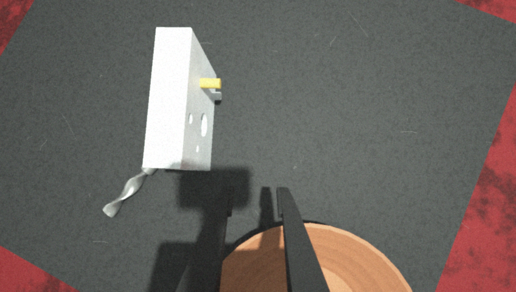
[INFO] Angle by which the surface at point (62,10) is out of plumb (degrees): 90
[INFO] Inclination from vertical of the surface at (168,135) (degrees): 90
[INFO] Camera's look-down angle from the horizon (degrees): 83
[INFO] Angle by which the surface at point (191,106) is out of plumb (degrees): 0
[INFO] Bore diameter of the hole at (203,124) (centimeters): 2
